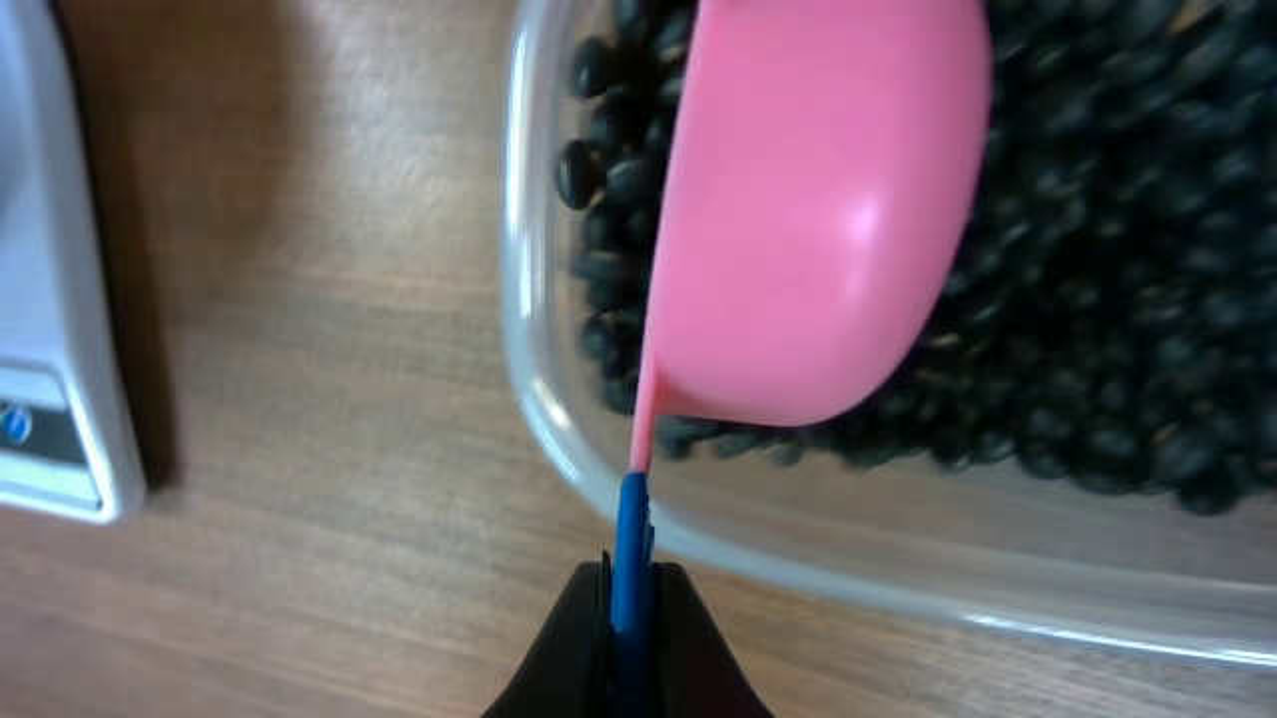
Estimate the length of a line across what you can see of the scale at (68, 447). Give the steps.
Actual span: about 14.6 cm
Opposite edges: (72, 90), (72, 517)
Span in pixels = 517 - 90 = 427 px
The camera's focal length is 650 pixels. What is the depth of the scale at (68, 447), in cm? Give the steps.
Distance = focal length * actual span / span in pixels = 650 * 14.6 / 427 = 22.2 cm
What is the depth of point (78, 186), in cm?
20.1
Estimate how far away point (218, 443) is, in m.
0.228
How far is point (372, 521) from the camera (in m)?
0.220
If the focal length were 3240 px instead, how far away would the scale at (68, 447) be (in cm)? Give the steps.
Distance = focal length * actual span / span in pixels = 3240 * 14.6 / 427 = 110.8 cm
